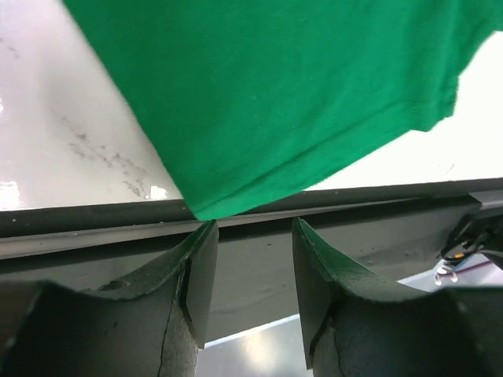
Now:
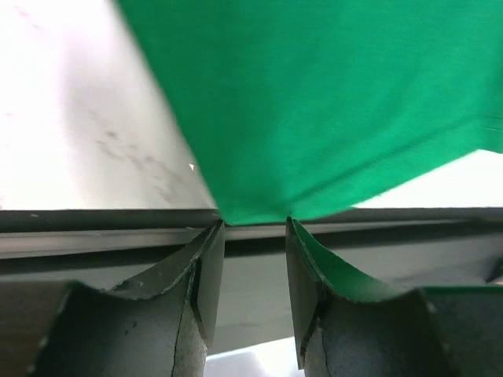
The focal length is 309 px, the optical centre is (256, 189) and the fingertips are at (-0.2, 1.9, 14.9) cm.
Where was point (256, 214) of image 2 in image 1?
[220, 201]
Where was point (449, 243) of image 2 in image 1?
[403, 220]
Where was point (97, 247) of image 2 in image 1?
[74, 245]
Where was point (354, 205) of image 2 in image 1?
[307, 187]
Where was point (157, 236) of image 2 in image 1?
[132, 231]
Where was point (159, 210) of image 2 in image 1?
[130, 204]
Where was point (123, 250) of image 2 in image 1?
[100, 246]
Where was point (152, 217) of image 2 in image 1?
[125, 212]
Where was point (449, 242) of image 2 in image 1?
[402, 219]
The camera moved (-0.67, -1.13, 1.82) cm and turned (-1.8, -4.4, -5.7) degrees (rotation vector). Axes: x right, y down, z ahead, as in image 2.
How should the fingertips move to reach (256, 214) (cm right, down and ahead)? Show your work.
Match in image 1: (220, 201)
Lens distortion: small
Without the rotation = (220, 201) rotated by (1.8, 4.4, 5.7) degrees = (243, 189)
Disparity in y = 189 - 214 = -25 px
Pixels from centre = 189 - 189 = 0 px
Depth = (focal length * move down - pixels from centre * move ahead) / disparity = (309 * (-1.13) - 0 * 1.82) / (-25) = (-349.17 - 0) / (-25) = -349.17 / (-25) = 14.0 cm
Right of the camera = (x - centre x) * depth / focal length = (256 - 256) * 14.0 / 309 = 0.0 cm
Down from the camera = (y - centre y) * depth / focal length = (214 - 189) * 14.0 / 309 = 1.1 cm
Offset = (right, down, depth) - fingertips = (0.0, 1.1, 14.0) - (-0.2, 1.9, 14.9) = (0.2, -0.8, -0.9) cm
Between the fingers? maybe
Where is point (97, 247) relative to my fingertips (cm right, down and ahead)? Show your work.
Match in image 1: (74, 245)
Lens distortion: small
Without the rotation = (74, 245) rotated by (1.8, 4.4, 5.7) degrees = (101, 217)
Disparity in y = 217 - 247 = -30 px
Pixels from centre = 217 - 189 = 28 px
Depth = (focal length * move down - pixels from centre * move ahead) / disparity = (309 * (-1.13) - 28 * 1.82) / (-30) = (-349.17 - 50.96) / (-30) = -400.13 / (-30) = 13.3 cm
Right of the camera = (x - centre x) * depth / focal length = (97 - 256) * 13.3 / 309 = -6.8 cm
Down from the camera = (y - centre y) * depth / focal length = (247 - 189) * 13.3 / 309 = 2.5 cm
Offset = (right, down, depth) - fingertips = (-6.8, 2.5, 13.3) - (-0.2, 1.9, 14.9) = (-6.6, 0.6, -1.6) cm
Between the fingers? no
